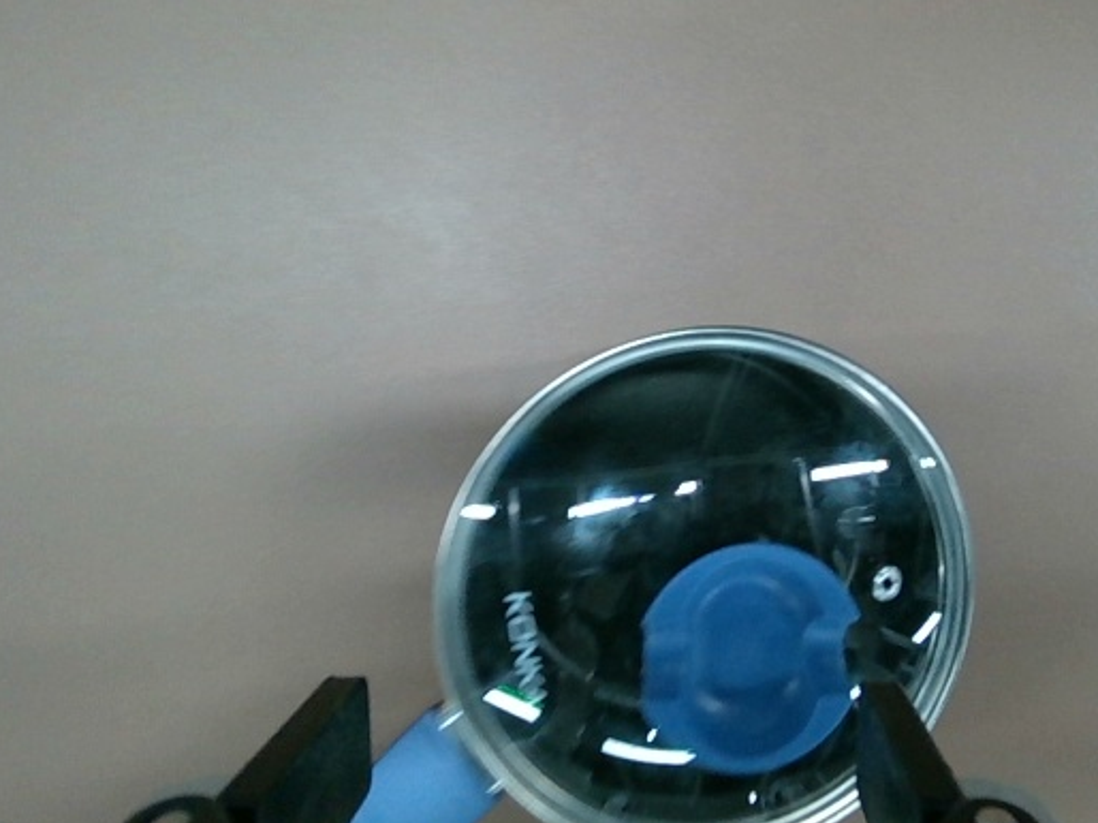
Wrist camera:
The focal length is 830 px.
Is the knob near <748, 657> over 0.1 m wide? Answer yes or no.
no
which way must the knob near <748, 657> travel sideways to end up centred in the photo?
left
